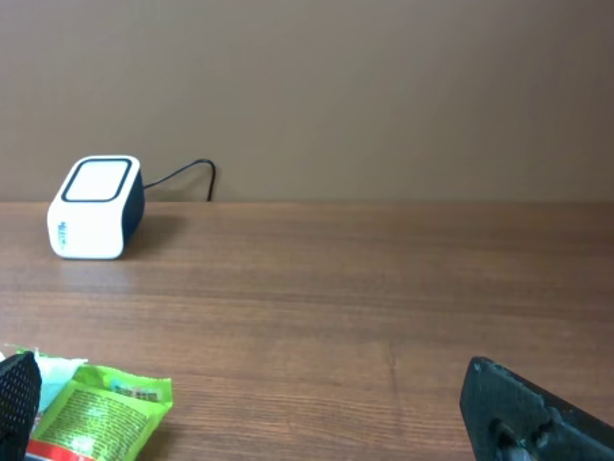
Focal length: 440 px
Q1. Along the approach axis only, how far from the fingertips to the green plastic packet?
A1. roughly 0.119m

Q2. Which way should I jog the tool to line it up with the green plastic packet, left or right?
A2. left

Q3. Is it an upward or downward move in the gripper's image to point at the green plastic packet?
A3. down

